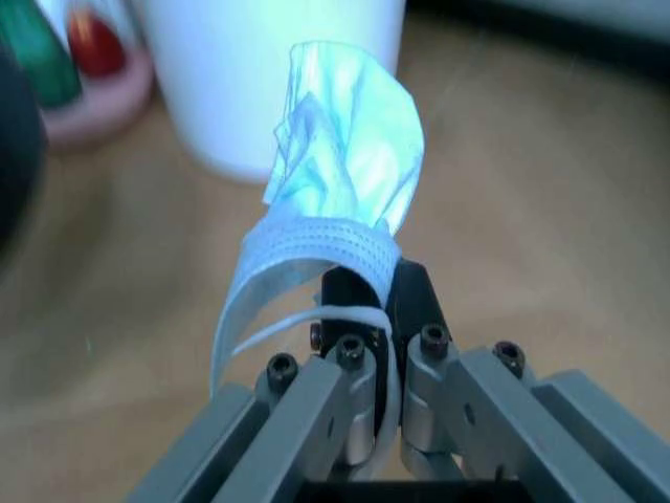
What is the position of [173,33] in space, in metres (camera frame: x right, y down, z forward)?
(-0.165, -0.173, 0.349)

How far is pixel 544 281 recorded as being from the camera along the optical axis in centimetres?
35.7

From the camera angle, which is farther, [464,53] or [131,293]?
[464,53]

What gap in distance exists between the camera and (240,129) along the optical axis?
1.278 ft

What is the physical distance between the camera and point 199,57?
1.154 ft

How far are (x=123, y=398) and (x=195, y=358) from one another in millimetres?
66

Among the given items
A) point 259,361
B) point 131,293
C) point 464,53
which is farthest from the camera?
point 464,53

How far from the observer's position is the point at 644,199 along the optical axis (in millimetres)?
415

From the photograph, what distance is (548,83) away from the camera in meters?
0.56

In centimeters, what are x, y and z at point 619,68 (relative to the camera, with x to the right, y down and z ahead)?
(49.2, -23.5, 56.4)

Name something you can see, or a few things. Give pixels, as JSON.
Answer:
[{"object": "crumpled pale-blue face mask", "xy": [340, 169]}]

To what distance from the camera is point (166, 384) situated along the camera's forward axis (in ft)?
1.01

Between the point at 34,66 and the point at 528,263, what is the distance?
0.68 m

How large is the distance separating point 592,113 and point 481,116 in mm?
172

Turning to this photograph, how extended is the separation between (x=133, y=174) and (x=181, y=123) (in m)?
0.10

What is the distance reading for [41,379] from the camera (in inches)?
12.38

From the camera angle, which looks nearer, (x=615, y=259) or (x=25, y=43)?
(x=615, y=259)

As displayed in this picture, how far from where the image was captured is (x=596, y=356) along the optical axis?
0.31 meters
